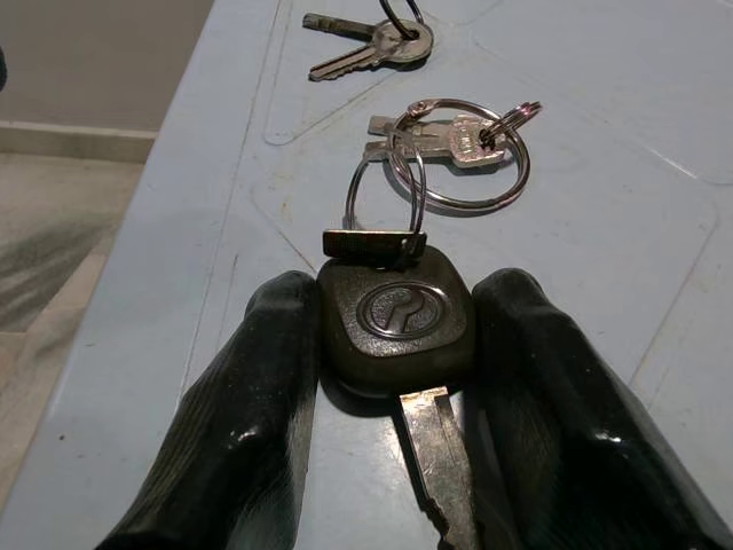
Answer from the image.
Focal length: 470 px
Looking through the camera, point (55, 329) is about 86.2 cm away.
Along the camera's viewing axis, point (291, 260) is 11.8 cm out.
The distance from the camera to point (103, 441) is 8.5 cm.
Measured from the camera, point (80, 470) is 8.5 cm away.
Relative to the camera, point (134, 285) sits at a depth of 11.2 cm.
